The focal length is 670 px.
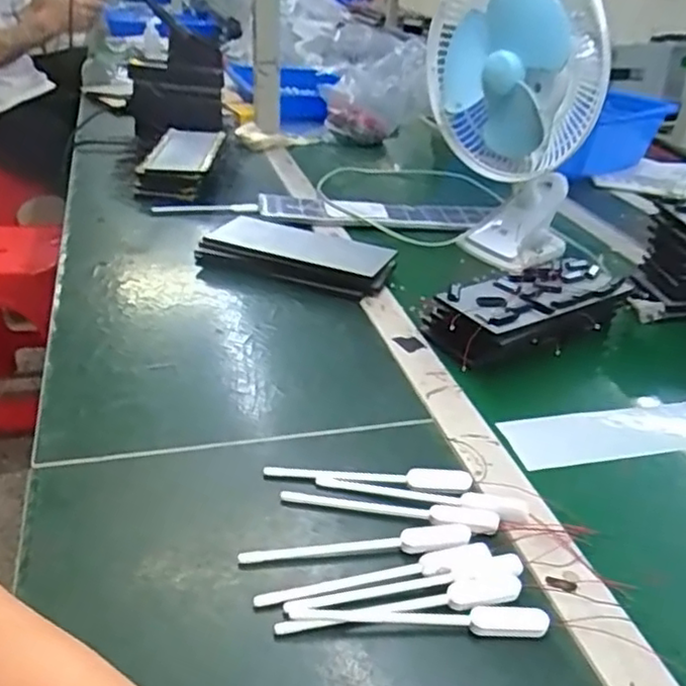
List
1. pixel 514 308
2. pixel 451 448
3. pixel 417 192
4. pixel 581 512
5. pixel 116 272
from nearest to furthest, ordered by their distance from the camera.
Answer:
pixel 581 512 < pixel 451 448 < pixel 514 308 < pixel 116 272 < pixel 417 192

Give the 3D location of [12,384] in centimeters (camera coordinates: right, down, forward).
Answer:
(-84.8, 11.2, 174.6)

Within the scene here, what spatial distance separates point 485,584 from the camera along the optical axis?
1.233 feet

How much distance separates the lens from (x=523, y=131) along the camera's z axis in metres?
0.748

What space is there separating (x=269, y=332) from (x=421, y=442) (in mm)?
210

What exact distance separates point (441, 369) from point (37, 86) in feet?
5.674

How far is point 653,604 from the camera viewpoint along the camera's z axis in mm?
382

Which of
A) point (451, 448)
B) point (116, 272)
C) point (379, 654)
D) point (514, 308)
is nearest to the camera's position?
point (379, 654)

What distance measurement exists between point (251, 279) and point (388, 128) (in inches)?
28.18

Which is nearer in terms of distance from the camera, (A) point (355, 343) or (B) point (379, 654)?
(B) point (379, 654)

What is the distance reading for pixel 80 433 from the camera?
19.22 inches

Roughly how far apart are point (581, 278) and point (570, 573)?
34.6 cm

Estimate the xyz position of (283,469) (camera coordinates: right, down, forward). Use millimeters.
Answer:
(-42, 89, 464)

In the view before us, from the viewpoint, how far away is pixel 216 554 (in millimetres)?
397

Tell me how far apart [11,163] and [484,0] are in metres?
1.525

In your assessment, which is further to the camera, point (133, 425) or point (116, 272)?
point (116, 272)

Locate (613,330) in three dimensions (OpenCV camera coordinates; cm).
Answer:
(28.8, -1.2, 70.3)

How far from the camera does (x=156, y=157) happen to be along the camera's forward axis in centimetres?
94.0

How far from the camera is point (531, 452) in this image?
559mm

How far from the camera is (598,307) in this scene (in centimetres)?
65.9

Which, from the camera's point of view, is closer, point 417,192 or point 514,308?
point 514,308

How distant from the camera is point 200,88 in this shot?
1132mm

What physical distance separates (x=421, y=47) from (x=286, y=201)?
21.63 inches
